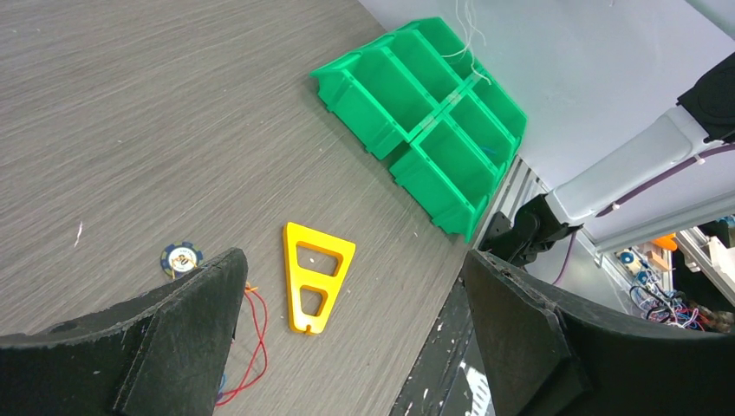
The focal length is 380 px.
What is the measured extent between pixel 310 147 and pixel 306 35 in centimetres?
23.5

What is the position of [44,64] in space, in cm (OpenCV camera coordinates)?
(-34.9, -15.6, 40.1)

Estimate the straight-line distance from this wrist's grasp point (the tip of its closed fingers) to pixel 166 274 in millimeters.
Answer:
309

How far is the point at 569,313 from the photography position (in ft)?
0.265

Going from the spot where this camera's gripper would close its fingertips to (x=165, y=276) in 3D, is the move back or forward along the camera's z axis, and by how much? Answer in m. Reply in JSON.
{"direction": "forward", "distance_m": 0.228}

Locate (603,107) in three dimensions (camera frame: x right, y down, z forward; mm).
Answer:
(461, -197, 725)

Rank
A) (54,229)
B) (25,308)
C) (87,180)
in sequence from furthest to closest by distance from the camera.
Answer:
(87,180) > (54,229) > (25,308)

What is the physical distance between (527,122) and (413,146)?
1.310ft

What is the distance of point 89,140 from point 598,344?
0.479 meters

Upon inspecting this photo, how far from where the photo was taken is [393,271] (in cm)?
53.5

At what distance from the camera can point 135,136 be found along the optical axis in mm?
421

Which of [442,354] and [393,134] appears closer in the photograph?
[442,354]

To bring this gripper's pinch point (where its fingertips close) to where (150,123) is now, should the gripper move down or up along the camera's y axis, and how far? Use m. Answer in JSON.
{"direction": "up", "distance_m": 0.119}

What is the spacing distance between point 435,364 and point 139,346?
489 mm

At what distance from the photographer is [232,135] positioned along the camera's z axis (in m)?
0.489

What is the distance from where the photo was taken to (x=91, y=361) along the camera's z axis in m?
0.061

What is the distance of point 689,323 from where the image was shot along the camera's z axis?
837 millimetres

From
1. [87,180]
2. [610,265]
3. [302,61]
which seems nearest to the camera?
[87,180]

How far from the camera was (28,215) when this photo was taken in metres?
0.339

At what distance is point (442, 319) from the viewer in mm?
545

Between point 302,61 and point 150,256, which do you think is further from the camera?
point 302,61

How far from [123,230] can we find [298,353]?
223 mm

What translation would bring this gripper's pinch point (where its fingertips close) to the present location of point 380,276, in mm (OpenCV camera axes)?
(22, 76, 370)

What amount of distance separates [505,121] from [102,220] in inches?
29.45

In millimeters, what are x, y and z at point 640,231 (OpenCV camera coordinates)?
(601, 50, 816)

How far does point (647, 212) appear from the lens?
2.625 feet

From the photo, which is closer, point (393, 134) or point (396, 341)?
point (396, 341)
